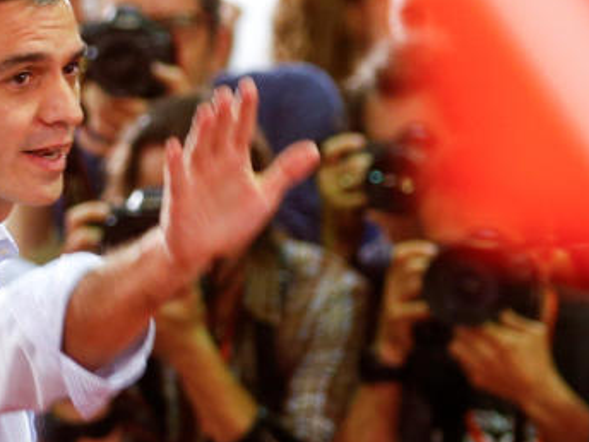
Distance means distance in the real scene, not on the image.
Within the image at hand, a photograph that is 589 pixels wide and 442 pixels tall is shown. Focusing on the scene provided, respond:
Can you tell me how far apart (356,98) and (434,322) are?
3.46 feet

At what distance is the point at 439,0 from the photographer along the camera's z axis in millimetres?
1864

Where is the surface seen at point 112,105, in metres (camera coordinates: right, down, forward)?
(-0.35, -0.22, 8.27)

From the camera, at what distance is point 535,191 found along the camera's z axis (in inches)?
68.6

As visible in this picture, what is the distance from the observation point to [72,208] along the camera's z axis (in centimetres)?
801

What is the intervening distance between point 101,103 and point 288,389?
2.63 feet

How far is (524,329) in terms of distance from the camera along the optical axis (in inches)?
293

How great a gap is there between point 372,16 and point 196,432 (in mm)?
2247

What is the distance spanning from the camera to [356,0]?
9716mm

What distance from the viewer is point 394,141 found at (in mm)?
7868

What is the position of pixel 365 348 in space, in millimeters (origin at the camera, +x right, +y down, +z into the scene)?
(128, 229, 7778)

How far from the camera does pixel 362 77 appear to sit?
8.53 metres

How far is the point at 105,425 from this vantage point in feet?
24.7

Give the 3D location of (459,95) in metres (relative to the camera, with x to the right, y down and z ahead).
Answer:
(0.07, -0.05, 1.79)

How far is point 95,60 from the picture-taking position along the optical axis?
816 cm

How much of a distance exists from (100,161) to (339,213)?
48cm

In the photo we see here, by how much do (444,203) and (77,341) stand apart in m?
3.42

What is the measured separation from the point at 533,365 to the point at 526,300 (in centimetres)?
13
